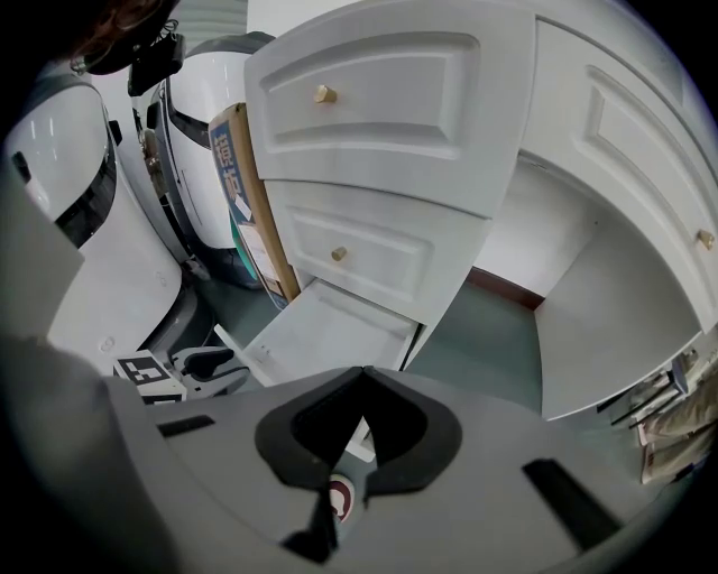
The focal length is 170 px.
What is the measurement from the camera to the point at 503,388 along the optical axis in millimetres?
476

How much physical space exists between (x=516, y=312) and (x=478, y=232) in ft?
2.832

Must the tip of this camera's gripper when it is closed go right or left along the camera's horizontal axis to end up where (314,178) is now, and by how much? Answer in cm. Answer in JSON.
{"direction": "left", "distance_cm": 6.4}

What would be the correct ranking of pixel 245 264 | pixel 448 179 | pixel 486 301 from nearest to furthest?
1. pixel 448 179
2. pixel 245 264
3. pixel 486 301

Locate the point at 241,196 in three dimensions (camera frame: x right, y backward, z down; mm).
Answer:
(-276, -305, -202)

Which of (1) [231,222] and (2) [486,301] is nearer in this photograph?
(1) [231,222]

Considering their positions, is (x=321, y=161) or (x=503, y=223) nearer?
(x=321, y=161)

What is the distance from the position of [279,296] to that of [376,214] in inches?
18.96

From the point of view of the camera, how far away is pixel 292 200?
0.892 ft

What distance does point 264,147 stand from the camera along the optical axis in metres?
0.209

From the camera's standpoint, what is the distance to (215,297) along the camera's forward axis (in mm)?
701

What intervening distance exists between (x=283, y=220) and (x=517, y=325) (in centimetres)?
101.7

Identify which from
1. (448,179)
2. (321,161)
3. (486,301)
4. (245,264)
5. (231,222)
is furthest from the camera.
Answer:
(486,301)

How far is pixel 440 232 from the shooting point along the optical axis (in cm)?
19.1

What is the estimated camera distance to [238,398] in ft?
0.194

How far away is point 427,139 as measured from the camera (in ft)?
0.413

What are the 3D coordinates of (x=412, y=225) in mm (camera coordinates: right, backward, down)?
(59, -204, -77)

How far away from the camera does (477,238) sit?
0.171 metres

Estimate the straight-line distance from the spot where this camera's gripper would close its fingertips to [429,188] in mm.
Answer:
177

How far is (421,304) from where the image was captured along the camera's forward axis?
0.285m

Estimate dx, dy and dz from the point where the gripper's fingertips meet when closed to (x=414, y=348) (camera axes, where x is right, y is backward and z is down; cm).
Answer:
(13.0, -29.5, 10.0)

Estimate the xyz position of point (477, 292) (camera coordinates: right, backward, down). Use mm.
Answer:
(576, -783, 27)

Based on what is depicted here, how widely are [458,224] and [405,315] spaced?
19.8 centimetres

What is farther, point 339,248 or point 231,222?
point 231,222

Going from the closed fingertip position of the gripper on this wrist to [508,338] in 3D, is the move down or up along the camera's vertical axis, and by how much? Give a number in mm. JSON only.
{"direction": "down", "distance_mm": 176}

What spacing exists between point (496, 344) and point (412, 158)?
30.55 inches

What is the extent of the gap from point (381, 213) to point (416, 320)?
20.6 cm
